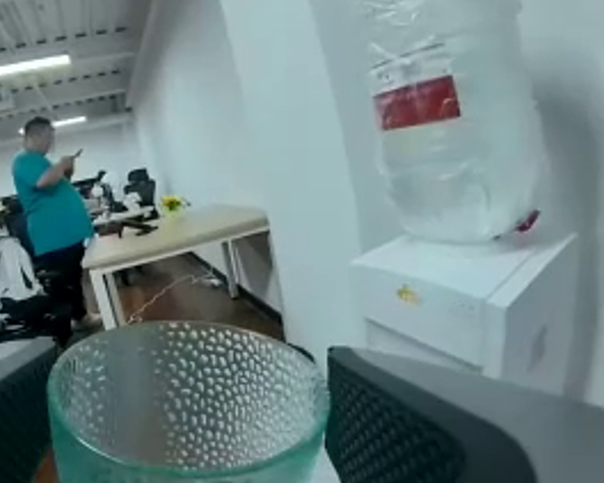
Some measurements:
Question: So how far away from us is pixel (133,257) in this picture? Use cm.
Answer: Maybe 152.1 cm.

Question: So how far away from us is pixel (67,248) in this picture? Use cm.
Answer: Maybe 193.3 cm.

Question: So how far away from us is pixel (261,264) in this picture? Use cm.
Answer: Maybe 213.0 cm.

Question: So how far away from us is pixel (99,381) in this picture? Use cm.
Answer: Maybe 8.0 cm.

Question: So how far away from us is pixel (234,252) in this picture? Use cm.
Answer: Maybe 251.5 cm.

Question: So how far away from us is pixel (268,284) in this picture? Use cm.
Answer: Maybe 213.7 cm.

